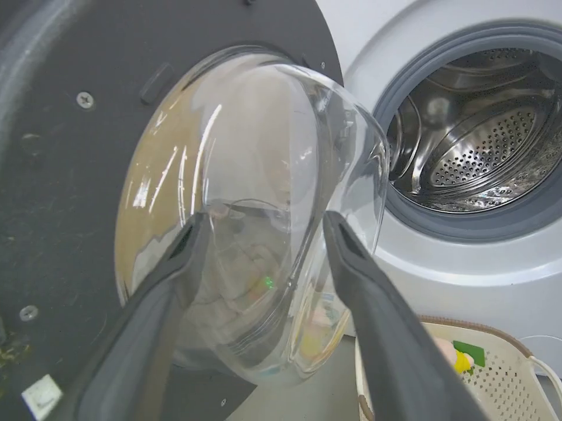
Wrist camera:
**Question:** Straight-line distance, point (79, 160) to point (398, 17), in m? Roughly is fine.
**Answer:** ~0.43 m

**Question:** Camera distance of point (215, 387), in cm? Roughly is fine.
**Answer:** ~29 cm

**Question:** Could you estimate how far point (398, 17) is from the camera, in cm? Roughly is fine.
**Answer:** ~39 cm

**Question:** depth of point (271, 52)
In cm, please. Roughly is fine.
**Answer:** ~25 cm

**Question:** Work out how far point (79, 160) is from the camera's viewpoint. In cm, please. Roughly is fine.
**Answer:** ~14 cm

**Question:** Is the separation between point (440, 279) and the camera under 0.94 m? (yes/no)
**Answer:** yes

